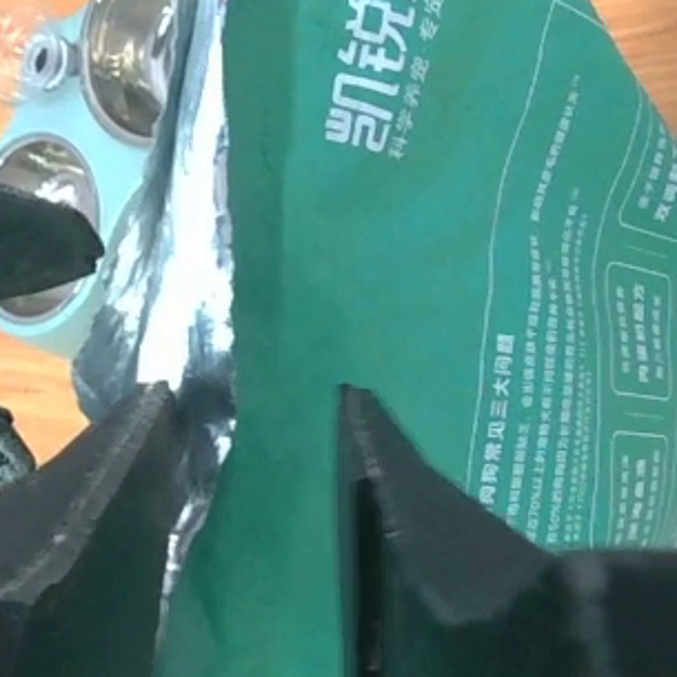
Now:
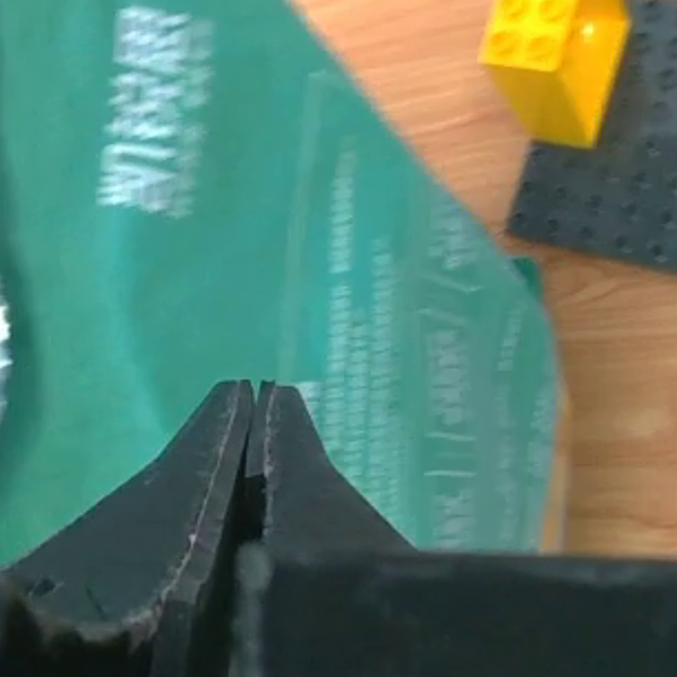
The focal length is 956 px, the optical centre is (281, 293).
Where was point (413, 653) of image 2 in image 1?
on the gripper
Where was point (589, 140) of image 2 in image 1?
out of view
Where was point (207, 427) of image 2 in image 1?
on the gripper
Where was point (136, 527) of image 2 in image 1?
on the gripper
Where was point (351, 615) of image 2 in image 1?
on the gripper
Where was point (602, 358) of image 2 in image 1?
out of view
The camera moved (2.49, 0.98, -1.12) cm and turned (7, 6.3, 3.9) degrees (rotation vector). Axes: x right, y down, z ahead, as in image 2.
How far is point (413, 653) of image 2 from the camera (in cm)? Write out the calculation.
In image 1: it moves with the camera, so can't triangulate
Depth by eye ≈ 3.2 cm
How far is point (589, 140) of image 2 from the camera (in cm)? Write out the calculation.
In image 1: out of view, so can't triangulate
Depth by eye ≈ 44.6 cm
